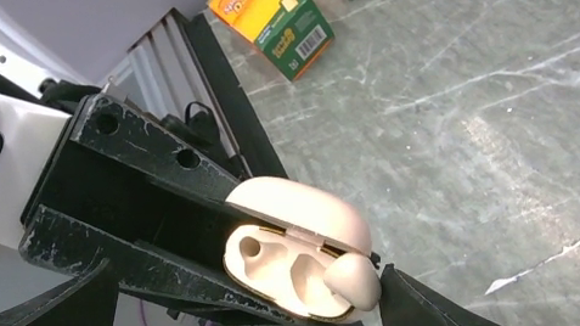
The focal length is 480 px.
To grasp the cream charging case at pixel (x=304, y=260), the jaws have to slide right.
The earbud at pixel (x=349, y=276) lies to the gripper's right.
